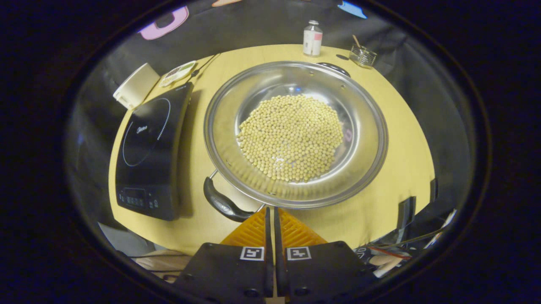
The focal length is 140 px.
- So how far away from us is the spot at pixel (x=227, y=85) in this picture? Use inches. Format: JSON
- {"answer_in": 8.0}
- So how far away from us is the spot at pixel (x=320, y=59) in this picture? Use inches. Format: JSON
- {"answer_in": 13.3}
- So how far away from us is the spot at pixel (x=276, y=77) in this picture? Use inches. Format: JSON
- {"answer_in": 9.1}
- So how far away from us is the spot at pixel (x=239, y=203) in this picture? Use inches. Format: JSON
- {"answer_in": 8.7}
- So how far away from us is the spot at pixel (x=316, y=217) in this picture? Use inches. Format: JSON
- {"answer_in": 7.8}
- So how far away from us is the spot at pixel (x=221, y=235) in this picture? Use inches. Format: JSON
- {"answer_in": 7.9}
